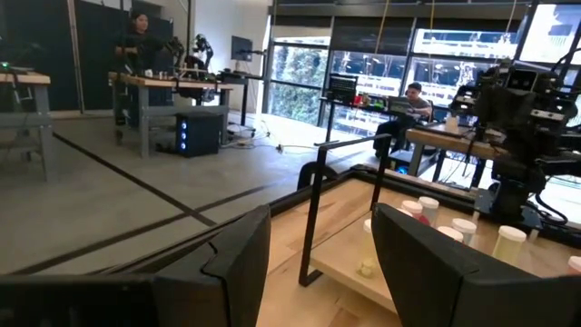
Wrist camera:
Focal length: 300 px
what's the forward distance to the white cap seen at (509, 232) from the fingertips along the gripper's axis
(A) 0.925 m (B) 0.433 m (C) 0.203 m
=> C
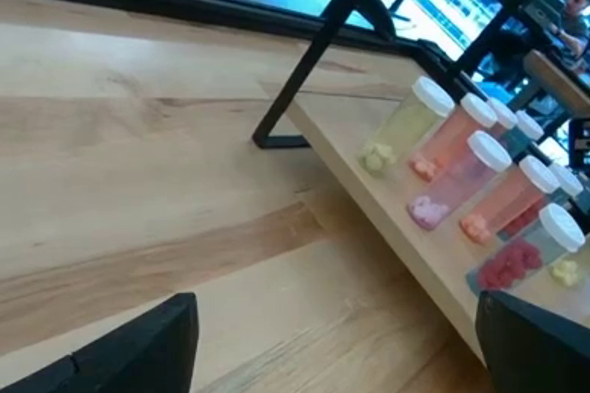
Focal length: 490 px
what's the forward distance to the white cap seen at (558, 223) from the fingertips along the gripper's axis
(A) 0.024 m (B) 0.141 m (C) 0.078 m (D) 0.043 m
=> B
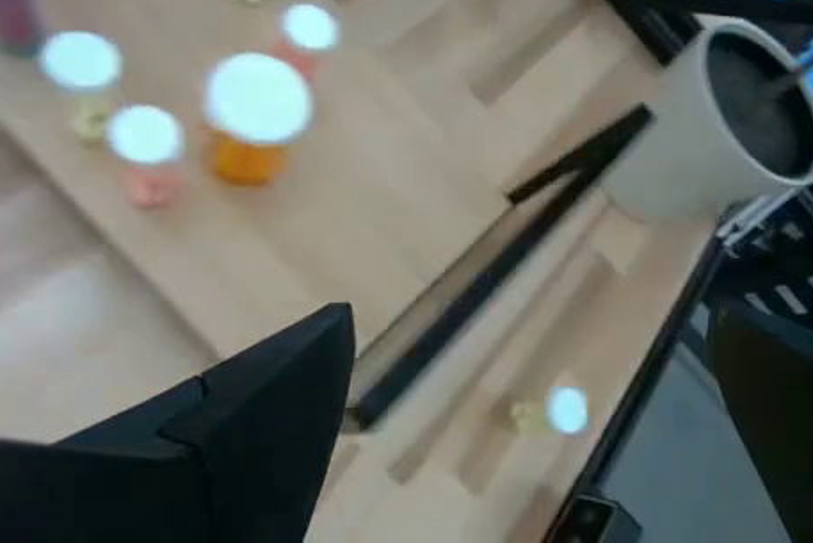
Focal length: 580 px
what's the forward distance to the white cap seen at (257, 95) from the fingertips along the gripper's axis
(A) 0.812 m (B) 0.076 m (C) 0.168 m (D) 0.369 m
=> C
